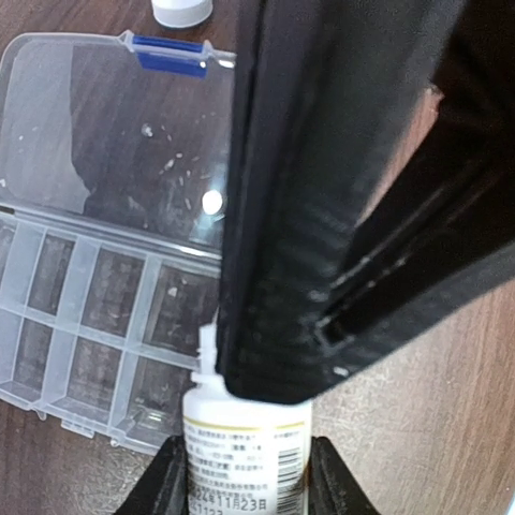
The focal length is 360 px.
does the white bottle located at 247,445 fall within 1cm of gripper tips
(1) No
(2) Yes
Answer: 1
